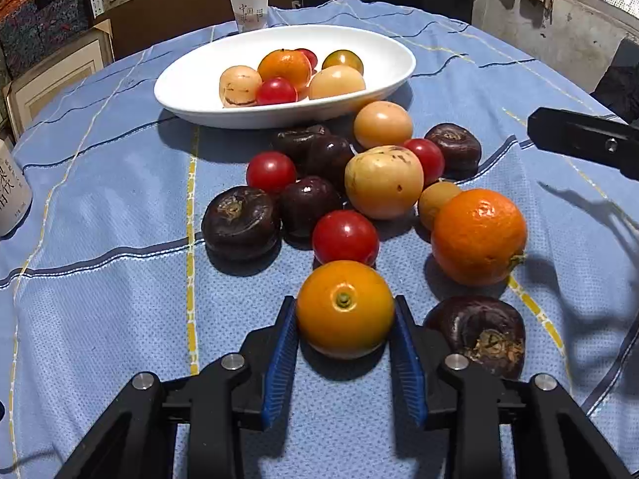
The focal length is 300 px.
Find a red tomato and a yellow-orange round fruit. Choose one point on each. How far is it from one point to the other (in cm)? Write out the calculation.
Red tomato: pixel (343, 233), depth ~ 12.8 cm
Yellow-orange round fruit: pixel (343, 302), depth ~ 10.0 cm
Gap in the image plane ~ 2.3 cm
Depth gap = 12.8 - 10.0 = 2.8 cm
Total distance = sqrt(gap in the image plane**2 + depth gap**2) = sqrt(2.3**2 + 2.8**2) = 3.6 cm
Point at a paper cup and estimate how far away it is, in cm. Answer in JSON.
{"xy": [250, 7], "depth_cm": 39.6}
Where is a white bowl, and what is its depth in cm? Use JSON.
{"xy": [188, 86], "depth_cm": 25.5}
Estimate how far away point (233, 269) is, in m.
0.144
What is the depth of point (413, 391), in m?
0.074
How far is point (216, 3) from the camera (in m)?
0.938
